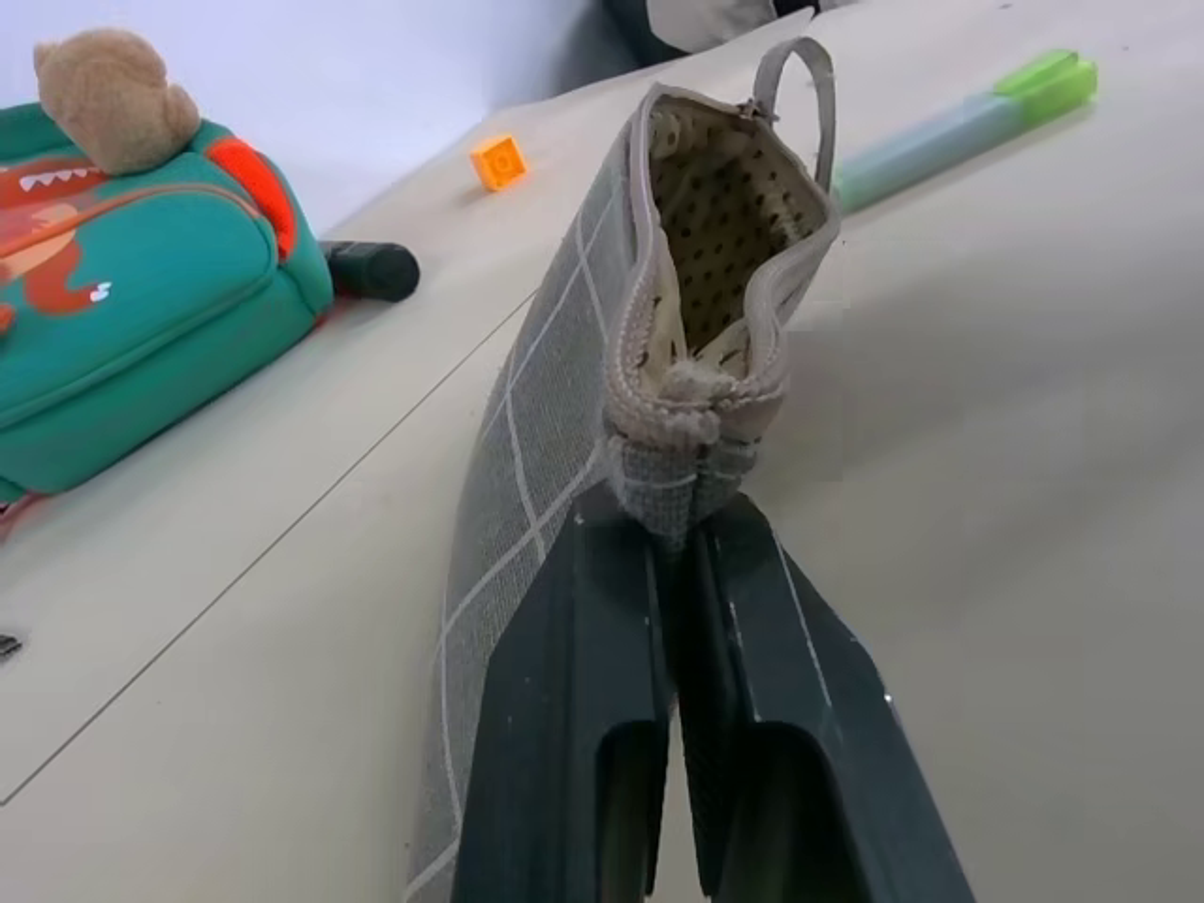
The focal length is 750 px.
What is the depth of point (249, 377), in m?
0.443
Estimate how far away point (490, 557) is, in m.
0.141
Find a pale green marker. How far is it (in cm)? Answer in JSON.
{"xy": [1056, 83], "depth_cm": 27.5}
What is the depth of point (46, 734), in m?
0.246
